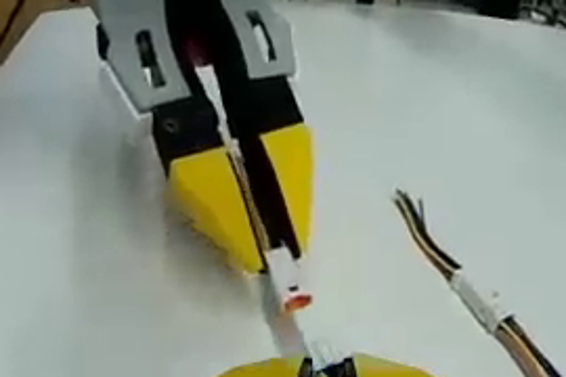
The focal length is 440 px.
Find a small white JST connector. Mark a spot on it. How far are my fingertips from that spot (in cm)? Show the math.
Where the fingertips would meet: pixel (356, 342), depth ≈ 12.8 cm
Small white JST connector: pixel (292, 298), depth ≈ 15.7 cm
Ahead = object depth - fingertip depth = 15.7 - 12.8 = 2.9 cm
Right of the fingertips ≈ -2.1 cm
Down from the fingertips ≈ -0.5 cm
Straight-line distance = sqrt(ahead^2 + right^2 + down^2) = sqrt(2.9^2 + (-2.1)^2 + (-0.5)^2) = 3.6 cm
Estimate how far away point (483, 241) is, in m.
0.224
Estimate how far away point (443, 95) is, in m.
0.396
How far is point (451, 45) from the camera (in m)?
0.560
